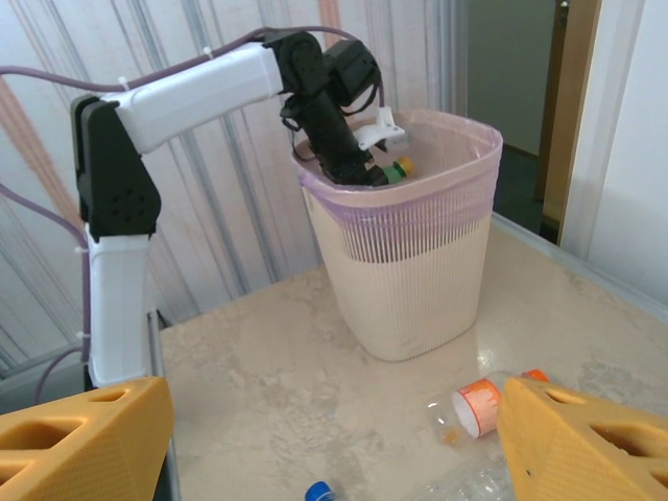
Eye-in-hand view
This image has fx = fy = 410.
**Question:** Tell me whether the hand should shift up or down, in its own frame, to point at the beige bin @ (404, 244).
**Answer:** down

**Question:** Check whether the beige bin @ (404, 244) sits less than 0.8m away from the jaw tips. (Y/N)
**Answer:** Y

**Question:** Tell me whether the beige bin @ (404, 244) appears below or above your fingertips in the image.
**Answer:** above

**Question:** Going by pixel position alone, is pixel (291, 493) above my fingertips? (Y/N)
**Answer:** N

